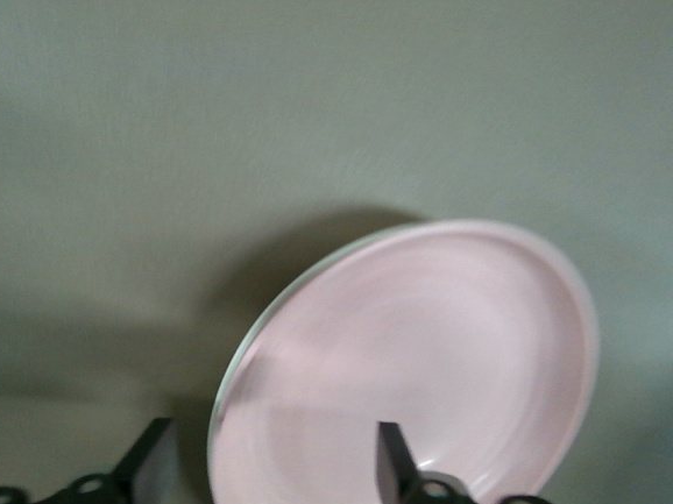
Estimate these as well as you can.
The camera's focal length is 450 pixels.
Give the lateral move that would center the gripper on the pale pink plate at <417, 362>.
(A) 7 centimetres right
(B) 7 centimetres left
(A) 7 centimetres right
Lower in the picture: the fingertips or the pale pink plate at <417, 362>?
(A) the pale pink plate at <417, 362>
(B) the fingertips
(B) the fingertips
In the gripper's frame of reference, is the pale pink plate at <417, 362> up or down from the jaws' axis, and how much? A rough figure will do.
2 centimetres up.
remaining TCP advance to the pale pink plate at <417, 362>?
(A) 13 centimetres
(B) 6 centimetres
(B) 6 centimetres
